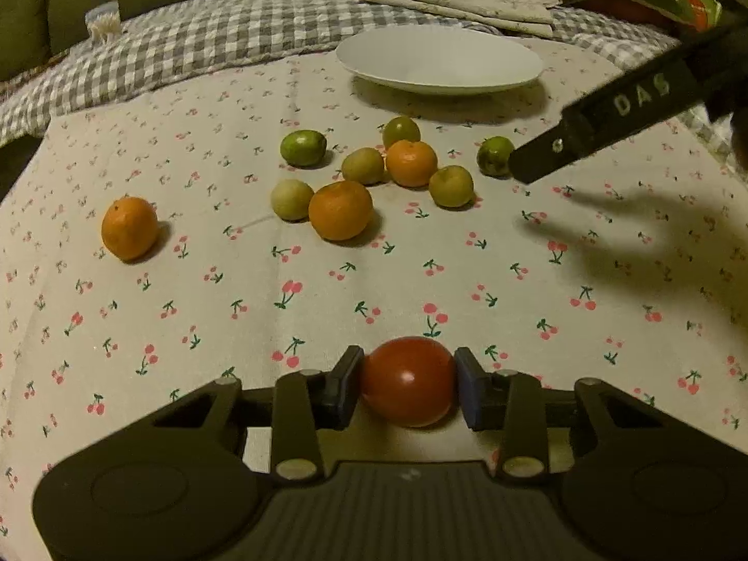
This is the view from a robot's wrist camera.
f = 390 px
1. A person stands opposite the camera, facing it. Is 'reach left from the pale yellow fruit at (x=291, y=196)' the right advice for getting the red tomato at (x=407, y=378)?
yes
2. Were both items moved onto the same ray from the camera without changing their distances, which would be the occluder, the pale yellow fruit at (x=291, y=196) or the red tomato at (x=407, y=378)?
the red tomato
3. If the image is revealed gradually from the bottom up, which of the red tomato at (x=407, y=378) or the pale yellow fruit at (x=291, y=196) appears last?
the pale yellow fruit
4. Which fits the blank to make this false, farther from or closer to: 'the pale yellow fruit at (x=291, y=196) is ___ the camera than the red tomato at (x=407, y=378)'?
closer to
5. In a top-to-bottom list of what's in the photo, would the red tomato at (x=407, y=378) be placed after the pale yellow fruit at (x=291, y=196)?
yes
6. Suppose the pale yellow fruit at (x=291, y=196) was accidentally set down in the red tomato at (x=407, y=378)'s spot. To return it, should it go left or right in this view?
left
